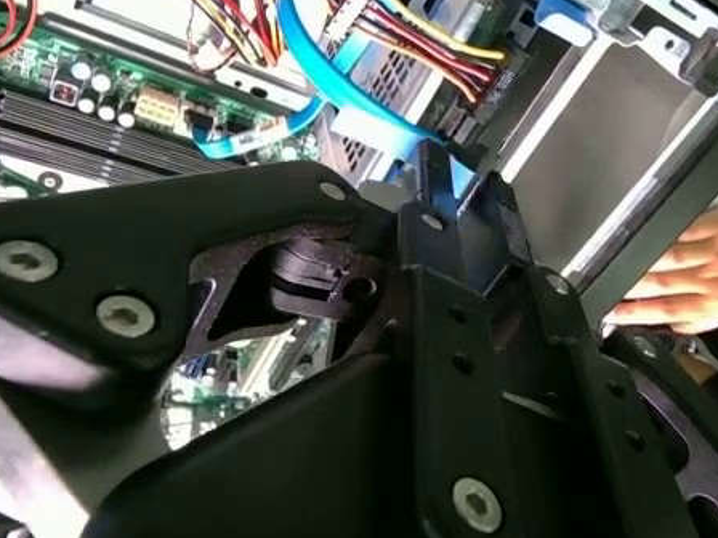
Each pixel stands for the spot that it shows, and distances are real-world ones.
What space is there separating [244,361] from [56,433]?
390mm

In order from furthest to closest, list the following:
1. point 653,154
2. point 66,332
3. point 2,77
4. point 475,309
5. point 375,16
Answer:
point 2,77
point 653,154
point 375,16
point 475,309
point 66,332

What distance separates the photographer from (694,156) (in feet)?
0.653

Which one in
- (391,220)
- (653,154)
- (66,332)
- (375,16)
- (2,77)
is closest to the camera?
(66,332)

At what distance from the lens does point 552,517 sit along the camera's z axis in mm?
78

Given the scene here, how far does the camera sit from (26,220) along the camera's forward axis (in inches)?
3.06

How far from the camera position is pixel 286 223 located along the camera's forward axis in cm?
10.0

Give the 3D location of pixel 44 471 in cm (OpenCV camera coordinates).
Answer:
(-3.2, 2.1, 6.8)

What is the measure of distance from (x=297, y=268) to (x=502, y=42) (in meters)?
0.108

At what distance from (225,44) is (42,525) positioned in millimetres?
264

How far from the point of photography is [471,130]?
200mm

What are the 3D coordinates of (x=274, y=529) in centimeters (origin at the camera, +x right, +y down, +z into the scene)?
(-0.8, 2.5, 6.4)

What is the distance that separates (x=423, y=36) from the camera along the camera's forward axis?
0.568ft

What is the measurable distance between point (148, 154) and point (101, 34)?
0.061m

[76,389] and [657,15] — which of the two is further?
[657,15]

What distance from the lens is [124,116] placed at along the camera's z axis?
313 mm

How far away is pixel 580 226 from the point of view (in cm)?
25.8

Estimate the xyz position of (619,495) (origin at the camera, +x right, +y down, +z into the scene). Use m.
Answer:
(0.031, 0.027, 0.075)

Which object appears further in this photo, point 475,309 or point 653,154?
point 653,154

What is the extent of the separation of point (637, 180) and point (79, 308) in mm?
190

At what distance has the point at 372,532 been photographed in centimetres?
6.8

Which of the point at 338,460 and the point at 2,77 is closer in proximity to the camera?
the point at 338,460

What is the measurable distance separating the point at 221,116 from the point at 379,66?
0.395ft
